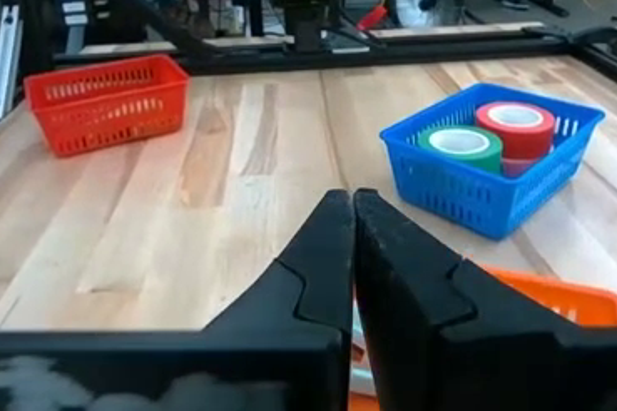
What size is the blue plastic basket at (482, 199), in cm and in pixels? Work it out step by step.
Physical size ≈ 12.6 cm
Opposite edges: (412, 116), (563, 182)
Apparent size = √((563 - 412)² + (182 - 116)²) = 165 px
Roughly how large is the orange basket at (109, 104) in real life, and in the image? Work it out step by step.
Physical size ≈ 14.0 cm
Opposite edges: (37, 118), (187, 88)
Apparent size = √((187 - 37)² + (118 - 88)²) = 153 px
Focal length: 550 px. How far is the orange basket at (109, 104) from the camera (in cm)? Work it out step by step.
Distance = focal length · physical size / apparent size = 550 · 14.0 / 153 = 50.3 cm
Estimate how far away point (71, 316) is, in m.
0.328
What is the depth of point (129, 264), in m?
0.373
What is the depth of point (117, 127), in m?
0.538
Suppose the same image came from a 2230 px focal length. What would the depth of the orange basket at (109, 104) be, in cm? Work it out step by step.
Distance = focal length · physical size / apparent size = 2230 · 14.0 / 153 = 204.1 cm
